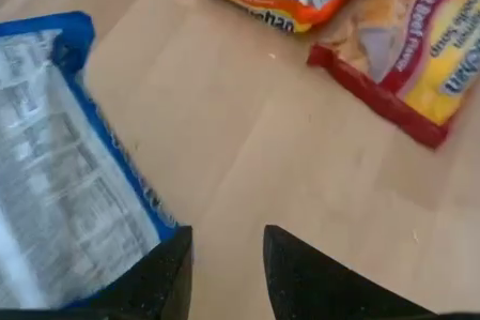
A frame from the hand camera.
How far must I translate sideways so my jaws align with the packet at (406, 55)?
right by 142mm

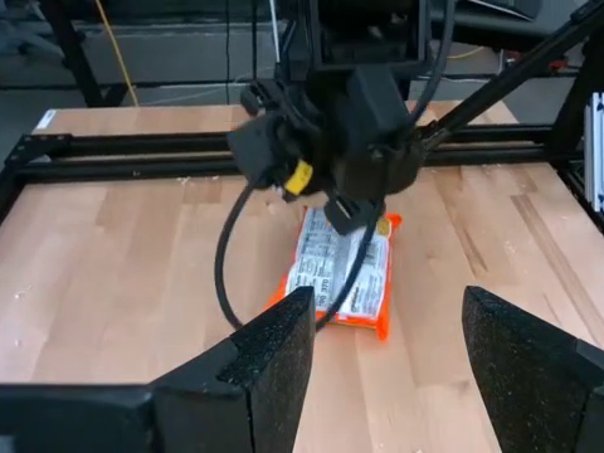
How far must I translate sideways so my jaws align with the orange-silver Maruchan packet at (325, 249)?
left by 36mm

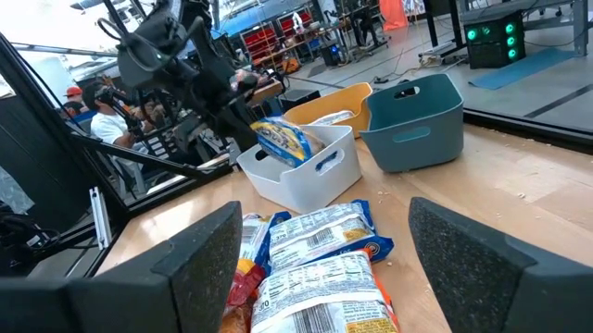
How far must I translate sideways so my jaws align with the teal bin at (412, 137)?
right by 147mm

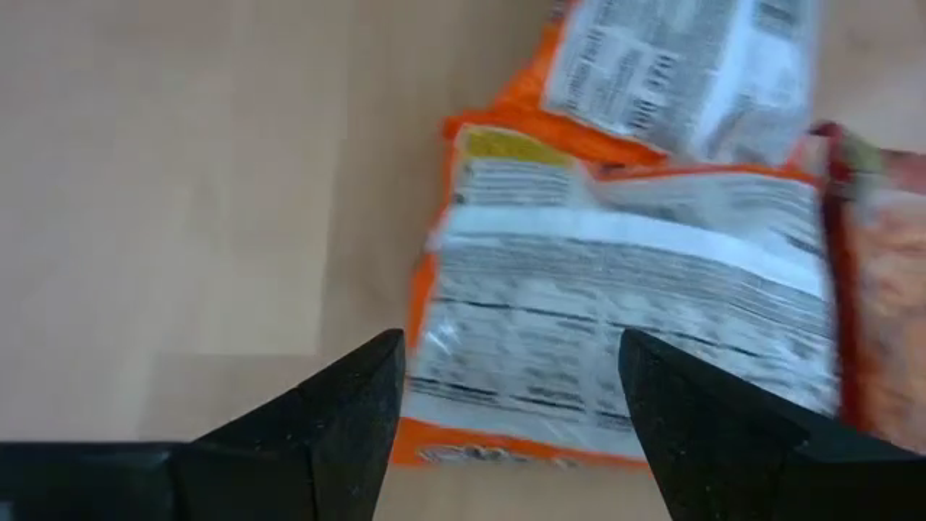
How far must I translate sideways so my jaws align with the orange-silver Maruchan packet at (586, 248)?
right by 20mm

